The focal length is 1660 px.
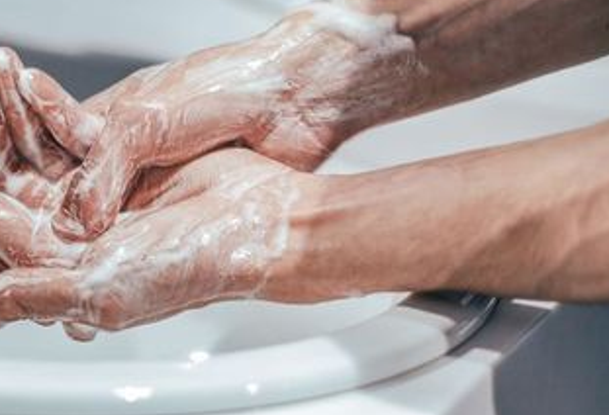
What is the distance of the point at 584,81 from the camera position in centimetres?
125

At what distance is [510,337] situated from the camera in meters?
0.83

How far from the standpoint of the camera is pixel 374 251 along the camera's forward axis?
30.1 inches

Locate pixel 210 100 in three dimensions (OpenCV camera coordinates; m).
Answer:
(-0.05, -0.06, 0.89)

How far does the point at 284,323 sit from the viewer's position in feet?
3.29

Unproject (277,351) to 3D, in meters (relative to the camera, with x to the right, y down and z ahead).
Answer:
(-0.01, 0.07, 0.75)

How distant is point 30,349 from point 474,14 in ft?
1.16

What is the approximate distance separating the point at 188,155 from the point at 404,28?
138 millimetres

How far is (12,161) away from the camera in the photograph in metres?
0.89

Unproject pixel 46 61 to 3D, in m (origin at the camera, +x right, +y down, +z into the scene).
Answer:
(-0.19, -0.11, 1.20)

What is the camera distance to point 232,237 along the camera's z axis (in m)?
0.79

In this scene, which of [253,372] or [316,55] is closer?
[253,372]

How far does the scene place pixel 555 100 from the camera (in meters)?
1.20

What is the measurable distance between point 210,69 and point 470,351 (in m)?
0.21

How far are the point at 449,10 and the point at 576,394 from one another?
218 millimetres

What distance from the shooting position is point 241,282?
79cm

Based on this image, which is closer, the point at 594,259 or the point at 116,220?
the point at 594,259

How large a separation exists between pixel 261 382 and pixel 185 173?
0.18 metres

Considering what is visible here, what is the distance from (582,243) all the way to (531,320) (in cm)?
14

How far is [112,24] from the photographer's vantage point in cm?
131
